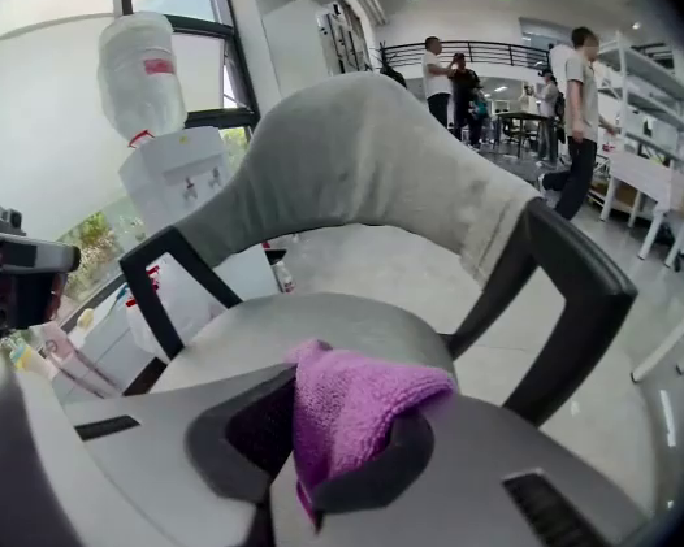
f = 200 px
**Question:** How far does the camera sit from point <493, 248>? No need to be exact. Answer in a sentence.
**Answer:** From where the picture was taken, point <493, 248> is about 0.18m away.

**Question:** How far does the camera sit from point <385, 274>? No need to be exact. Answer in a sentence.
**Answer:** From where the picture was taken, point <385, 274> is about 1.08m away.

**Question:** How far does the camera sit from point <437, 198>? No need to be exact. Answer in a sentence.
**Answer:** From where the picture was taken, point <437, 198> is about 0.24m away.

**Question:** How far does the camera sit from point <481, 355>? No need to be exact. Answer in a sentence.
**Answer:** From where the picture was taken, point <481, 355> is about 0.63m away.

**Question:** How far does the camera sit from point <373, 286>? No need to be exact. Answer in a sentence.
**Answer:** From where the picture was taken, point <373, 286> is about 1.02m away.

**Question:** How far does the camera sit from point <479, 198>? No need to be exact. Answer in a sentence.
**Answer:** From where the picture was taken, point <479, 198> is about 0.18m away.

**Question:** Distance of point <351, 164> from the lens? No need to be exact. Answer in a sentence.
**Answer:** In this image, the depth of point <351, 164> is roughly 0.32m.

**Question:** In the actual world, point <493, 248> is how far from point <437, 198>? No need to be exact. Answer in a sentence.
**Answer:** In the real scene, point <493, 248> and point <437, 198> are separated by 0.10m, point to point.

